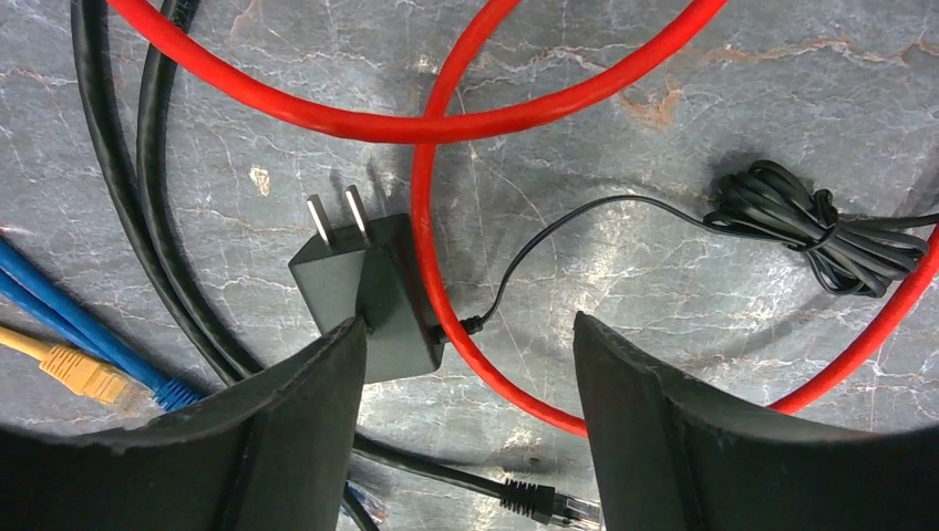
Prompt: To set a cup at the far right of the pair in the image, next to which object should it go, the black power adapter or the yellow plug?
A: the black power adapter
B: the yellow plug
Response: A

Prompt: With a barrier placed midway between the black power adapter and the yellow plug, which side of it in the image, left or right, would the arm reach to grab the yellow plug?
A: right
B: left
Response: B

